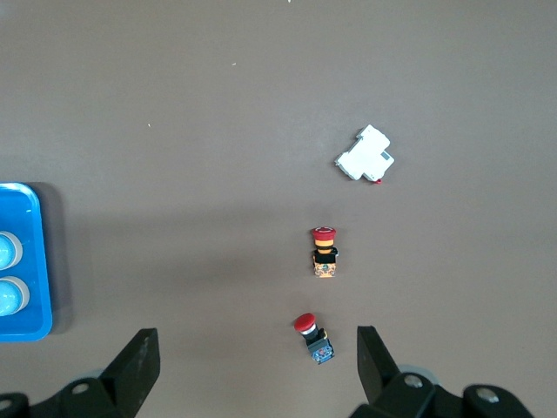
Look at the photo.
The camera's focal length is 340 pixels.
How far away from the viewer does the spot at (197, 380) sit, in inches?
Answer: 23.4in
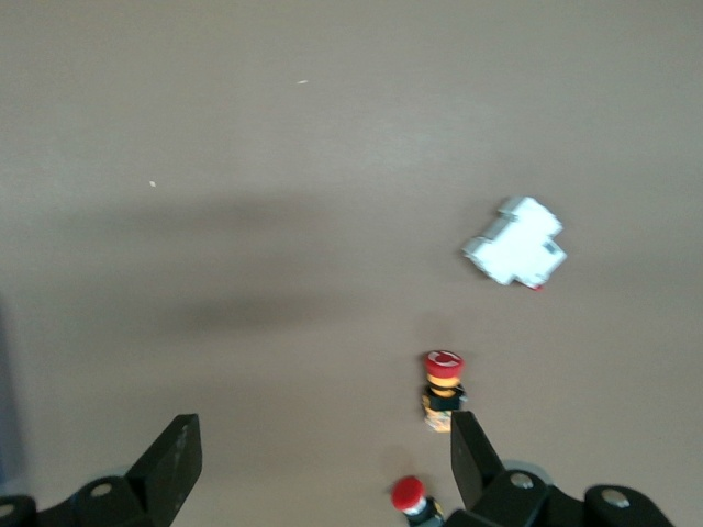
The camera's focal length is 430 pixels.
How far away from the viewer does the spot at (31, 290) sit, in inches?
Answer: 15.9in
